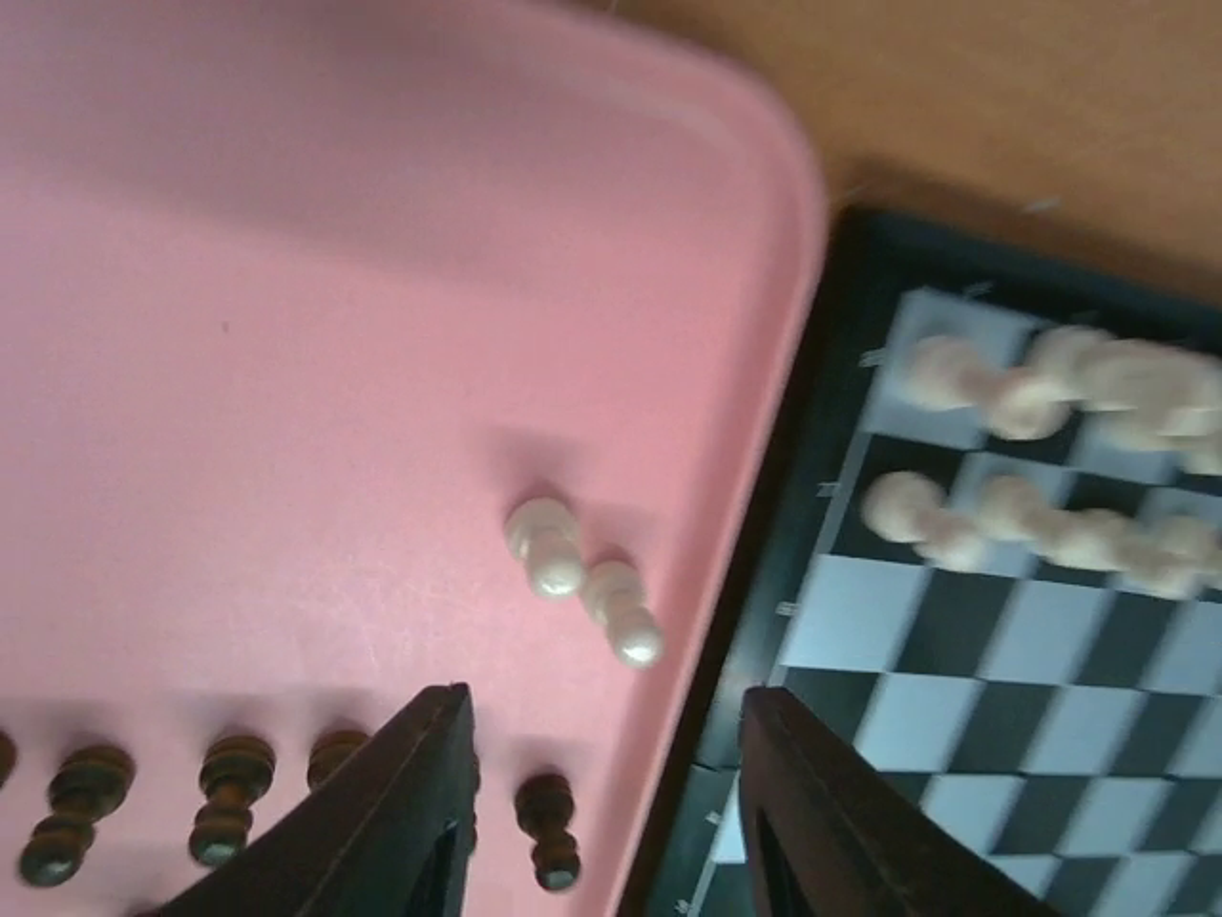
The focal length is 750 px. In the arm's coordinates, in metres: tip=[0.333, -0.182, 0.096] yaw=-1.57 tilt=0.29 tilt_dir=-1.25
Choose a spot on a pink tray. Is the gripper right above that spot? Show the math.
Pink tray: at (358, 272)
Spot straight below the gripper: (512, 497)
Gap right in the picture ≈ -0.028 m
Gap up in the picture ≈ 0.051 m
Picture right, in the arm's axes = (cos(yaw), sin(yaw)) = (cos(-1.57), sin(-1.57)) = (0.001, -1.000)
Picture up, in the arm's axes = (-sin(yaw), cos(yaw)) = (1.000, 0.001)
Move = gap right × picture right + gap up × picture up = -0.028 × (0.001, -1.000) + 0.051 × (1.000, 0.001) = (0.051, 0.028) m
Goal = tip + move = (0.333, -0.182) + (0.051, 0.028) = (0.384, -0.154) m
Length of the move = √(0.051² + 0.028²) = 0.058 m
Lined up (within 0.02 m)? 0.058 ≥ 0.02, so no
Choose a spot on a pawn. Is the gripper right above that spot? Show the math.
Pawn: at (239, 765)
Spot straight below the gripper: (512, 497)
Gap right in the picture ≈ -0.066 m
Gap up in the picture ≈ -0.055 m
Picture right, in the arm's axes = (cos(yaw), sin(yaw)) = (cos(-1.57), sin(-1.57)) = (0.001, -1.000)
Picture up, in the arm's axes = (-sin(yaw), cos(yaw)) = (1.000, 0.001)
Move = gap right × picture right + gap up × picture up = -0.066 × (0.001, -1.000) + (-0.055) × (1.000, 0.001) = (-0.055, 0.066) m
Goal = tip + move = (0.333, -0.182) + (-0.055, 0.066) = (0.278, -0.116) m
Length of the move = √((-0.055)² + 0.066²) = 0.086 m
Lined up (within 0.02 m)? 0.086 ≥ 0.02, so no
